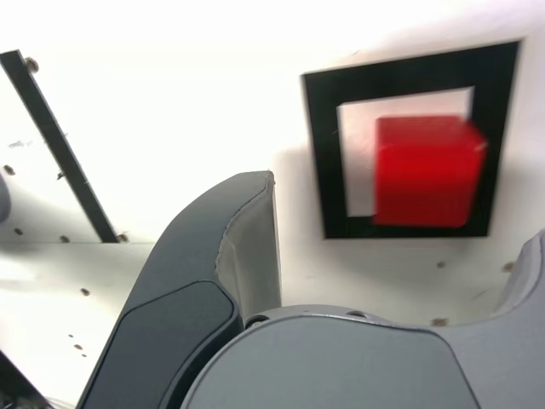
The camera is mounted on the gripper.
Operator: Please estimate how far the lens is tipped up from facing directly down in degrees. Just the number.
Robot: 35
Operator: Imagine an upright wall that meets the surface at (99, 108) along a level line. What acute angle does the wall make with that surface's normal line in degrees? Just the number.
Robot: 0
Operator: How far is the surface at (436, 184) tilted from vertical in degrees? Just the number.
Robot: 88
